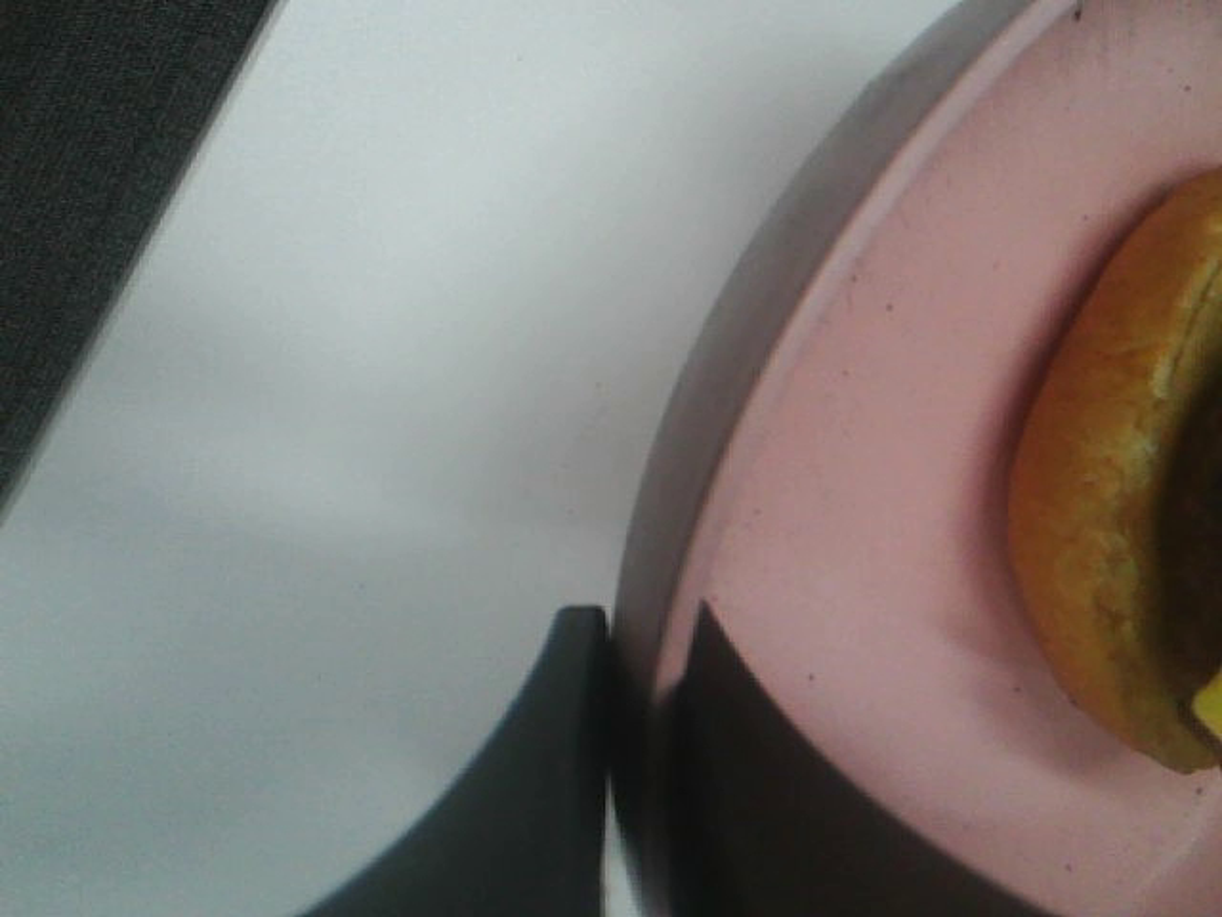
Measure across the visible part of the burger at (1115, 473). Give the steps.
Physical span ≈ 6.8 cm
Edge pixels: (1115, 251), (1115, 734)
Span in the image = 734 - 251 = 483 px
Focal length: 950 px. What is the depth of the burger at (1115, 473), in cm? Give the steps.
Depth = focal length · physical span / span in the image = 950 · 6.8 / 483 = 13.4 cm
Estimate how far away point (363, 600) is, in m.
0.197
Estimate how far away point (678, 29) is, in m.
0.190
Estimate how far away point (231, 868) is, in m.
0.202
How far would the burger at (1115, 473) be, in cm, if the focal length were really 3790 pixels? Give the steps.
Depth = focal length · physical span / span in the image = 3790 · 6.8 / 483 = 53.4 cm
